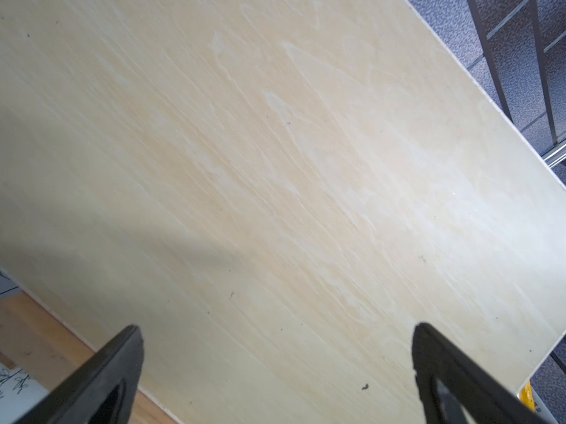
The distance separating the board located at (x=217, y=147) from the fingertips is 105 mm.
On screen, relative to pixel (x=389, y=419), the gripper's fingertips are higher.
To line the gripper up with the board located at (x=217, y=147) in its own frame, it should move 34 mm left and 28 mm up.
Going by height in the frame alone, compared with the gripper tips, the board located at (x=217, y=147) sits higher.
